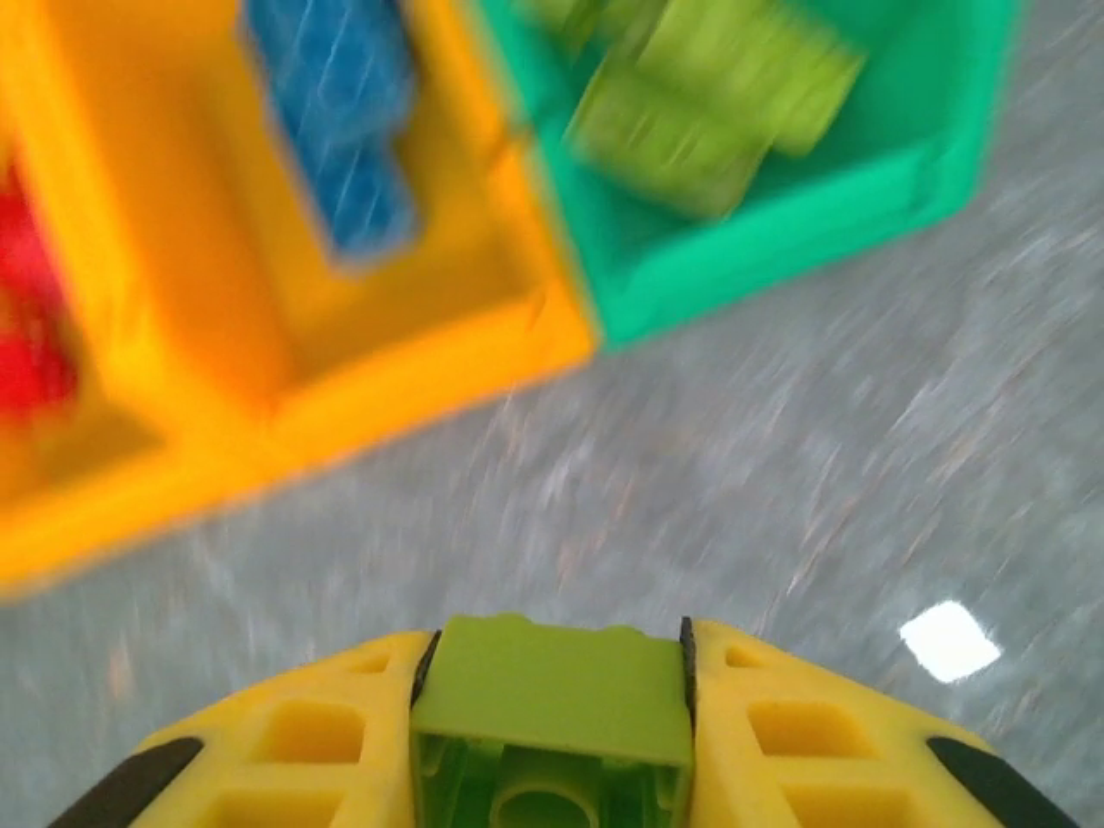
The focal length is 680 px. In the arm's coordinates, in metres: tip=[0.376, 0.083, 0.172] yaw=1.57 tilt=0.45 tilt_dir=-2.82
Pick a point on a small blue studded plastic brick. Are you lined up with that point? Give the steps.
Small blue studded plastic brick: pixel (335, 56)
Going straight down, the gripper lands at: (561, 661)
Offset right in the image ≈ -0.088 m
Offset up in the image ≈ 0.141 m
Image right, in the arm's axes = (cos(yaw), sin(yaw)) = (cos(1.57), sin(1.57)) = (0.001, 1.000)
Image up, in the arm's axes = (-sin(yaw), cos(yaw)) = (-1.000, 0.001)
Move = offset right · image right + offset up · image up = -0.088 · (0.001, 1.000) + 0.141 · (-1.000, 0.001) = (-0.141, -0.088) m
New position = tip + move = (0.376, 0.083) + (-0.141, -0.088) = (0.235, -0.005) m
Distance to move = √((-0.141)² + (-0.088)²) = 0.166 m
Lined up (within 0.02 m)? 0.166 ≥ 0.02, so no
